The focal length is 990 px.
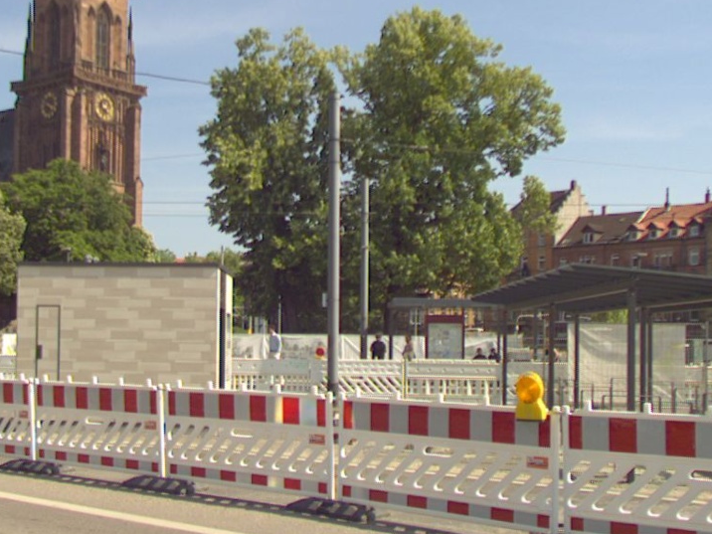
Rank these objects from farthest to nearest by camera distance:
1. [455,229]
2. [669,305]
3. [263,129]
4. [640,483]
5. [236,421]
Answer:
[263,129] > [455,229] > [669,305] > [640,483] > [236,421]

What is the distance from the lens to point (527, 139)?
2310 inches

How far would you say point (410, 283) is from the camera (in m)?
54.8

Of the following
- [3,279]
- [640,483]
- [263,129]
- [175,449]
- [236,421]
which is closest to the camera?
[236,421]

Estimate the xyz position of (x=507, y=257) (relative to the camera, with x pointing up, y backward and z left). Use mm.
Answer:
(485, -57261, -8308)

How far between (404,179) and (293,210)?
9519 mm

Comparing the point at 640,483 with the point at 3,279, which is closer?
the point at 640,483

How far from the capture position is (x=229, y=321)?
1966 centimetres

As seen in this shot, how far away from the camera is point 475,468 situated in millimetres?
14134

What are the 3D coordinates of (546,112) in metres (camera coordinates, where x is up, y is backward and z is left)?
(8.06, -56.03, -10.09)

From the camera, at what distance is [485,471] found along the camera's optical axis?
45.2ft

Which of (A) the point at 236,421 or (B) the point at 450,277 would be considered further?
(B) the point at 450,277

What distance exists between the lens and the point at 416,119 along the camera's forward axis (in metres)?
58.2

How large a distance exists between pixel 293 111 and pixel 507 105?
1359cm

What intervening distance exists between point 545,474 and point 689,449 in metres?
6.46

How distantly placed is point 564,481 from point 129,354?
314 inches

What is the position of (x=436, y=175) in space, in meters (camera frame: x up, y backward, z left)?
(4.88, -56.45, -4.31)

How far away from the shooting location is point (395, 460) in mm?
15011

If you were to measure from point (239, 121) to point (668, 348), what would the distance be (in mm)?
42886

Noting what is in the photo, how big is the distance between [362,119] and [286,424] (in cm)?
5816

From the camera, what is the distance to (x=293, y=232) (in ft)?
181

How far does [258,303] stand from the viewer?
58816 millimetres
